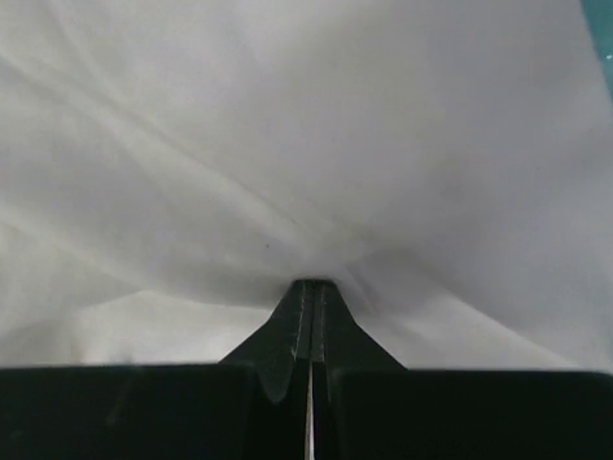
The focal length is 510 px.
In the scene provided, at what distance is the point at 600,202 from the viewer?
12.4 centimetres

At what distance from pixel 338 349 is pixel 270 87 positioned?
0.059m

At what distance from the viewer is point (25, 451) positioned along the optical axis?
0.032 meters

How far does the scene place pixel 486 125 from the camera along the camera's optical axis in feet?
0.383

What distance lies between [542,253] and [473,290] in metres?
0.020

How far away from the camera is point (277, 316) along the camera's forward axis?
111mm

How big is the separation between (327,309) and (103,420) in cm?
8.5

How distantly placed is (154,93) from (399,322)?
88 millimetres

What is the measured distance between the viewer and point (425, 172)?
0.123 metres

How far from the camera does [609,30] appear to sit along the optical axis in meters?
0.108

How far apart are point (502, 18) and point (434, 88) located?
0.020 meters

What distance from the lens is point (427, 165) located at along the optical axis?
0.399 ft

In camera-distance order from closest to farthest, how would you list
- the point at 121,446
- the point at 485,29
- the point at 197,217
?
the point at 121,446, the point at 485,29, the point at 197,217

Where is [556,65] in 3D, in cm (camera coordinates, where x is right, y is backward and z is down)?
(5.5, -11.0, -3.7)

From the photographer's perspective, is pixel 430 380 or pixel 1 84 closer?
pixel 430 380

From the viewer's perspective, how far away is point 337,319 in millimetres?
108

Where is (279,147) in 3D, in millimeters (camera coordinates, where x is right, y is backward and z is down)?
(-6, -121, -20)

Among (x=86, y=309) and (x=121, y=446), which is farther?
(x=86, y=309)

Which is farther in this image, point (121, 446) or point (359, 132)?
point (359, 132)

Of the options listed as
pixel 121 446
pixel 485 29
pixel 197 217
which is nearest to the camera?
pixel 121 446

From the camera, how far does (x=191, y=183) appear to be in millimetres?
125

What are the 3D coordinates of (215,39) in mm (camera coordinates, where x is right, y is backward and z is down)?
(-19, -110, -41)
